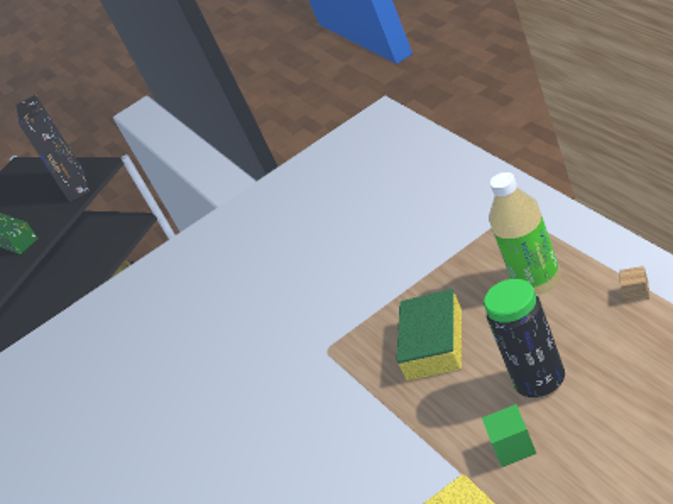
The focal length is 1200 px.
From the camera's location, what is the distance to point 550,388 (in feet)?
4.462

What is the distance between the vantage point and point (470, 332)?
150.2 centimetres

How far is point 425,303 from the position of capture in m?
1.517

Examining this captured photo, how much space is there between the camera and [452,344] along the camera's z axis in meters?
1.441

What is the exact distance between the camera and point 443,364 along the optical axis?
57.18 inches

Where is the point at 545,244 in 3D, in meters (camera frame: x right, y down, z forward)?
(0.259, -0.009, 1.475)

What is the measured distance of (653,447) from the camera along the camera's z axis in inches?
49.48

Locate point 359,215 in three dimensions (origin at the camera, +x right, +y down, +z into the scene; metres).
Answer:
(0.035, -0.054, 1.790)

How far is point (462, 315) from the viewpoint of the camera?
1.533m

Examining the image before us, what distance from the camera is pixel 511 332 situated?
1306 millimetres

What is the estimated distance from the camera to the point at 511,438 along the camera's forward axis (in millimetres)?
1291
